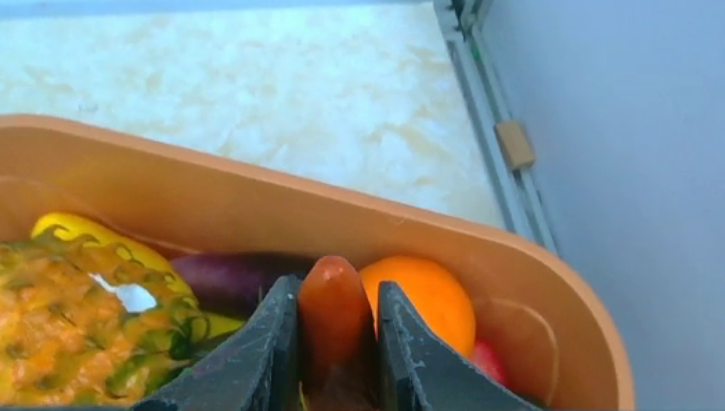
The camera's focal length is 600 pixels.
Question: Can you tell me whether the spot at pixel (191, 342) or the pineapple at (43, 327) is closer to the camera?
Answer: the pineapple at (43, 327)

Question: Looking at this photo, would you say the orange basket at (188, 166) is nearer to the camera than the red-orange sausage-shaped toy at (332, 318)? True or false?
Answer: false

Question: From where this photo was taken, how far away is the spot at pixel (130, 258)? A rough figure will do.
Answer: 12 in

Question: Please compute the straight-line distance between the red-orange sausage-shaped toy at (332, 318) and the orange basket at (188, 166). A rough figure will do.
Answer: 8 in

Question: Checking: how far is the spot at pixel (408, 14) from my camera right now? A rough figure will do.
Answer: 24 in

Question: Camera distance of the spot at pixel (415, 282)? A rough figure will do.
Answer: 13 in

